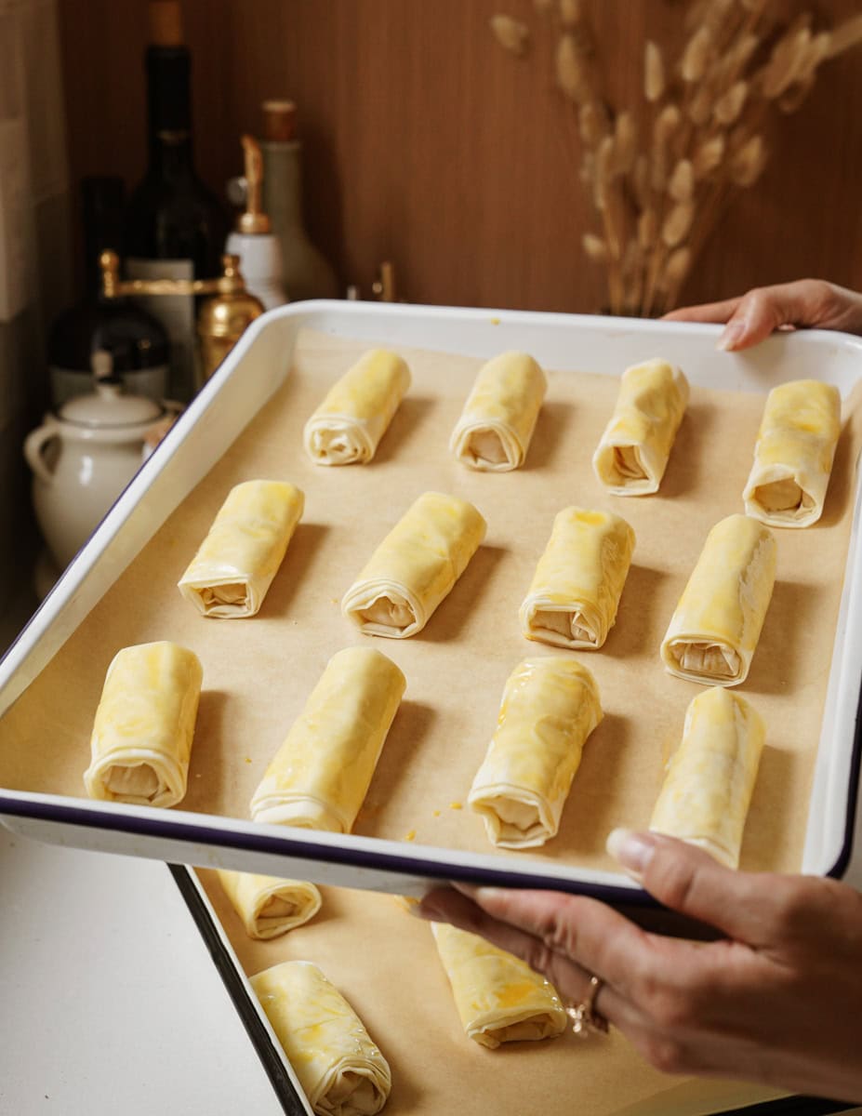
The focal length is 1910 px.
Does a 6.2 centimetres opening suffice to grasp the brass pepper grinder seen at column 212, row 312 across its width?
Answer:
No.
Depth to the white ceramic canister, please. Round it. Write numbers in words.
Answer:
One hundred fifty-one centimetres.
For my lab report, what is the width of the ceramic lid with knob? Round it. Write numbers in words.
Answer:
Eight centimetres.
